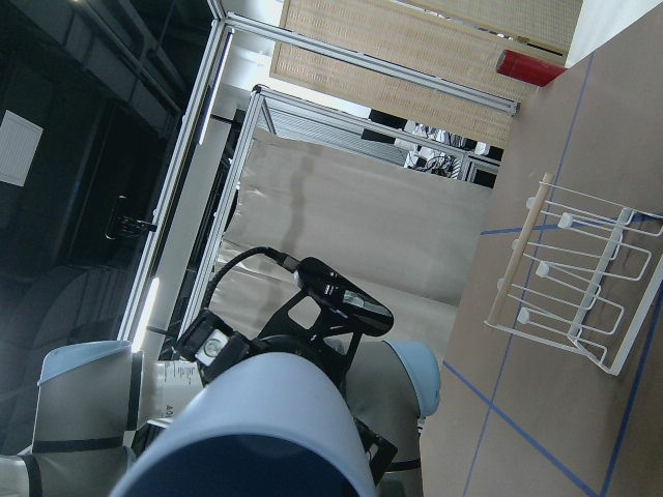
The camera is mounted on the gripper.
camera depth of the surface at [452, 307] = 195.8 cm
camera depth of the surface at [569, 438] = 73.2 cm
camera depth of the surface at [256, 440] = 19.6 cm
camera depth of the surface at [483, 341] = 117.5 cm
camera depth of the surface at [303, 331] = 40.7 cm
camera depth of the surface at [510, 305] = 107.7 cm
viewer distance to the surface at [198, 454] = 16.3 cm
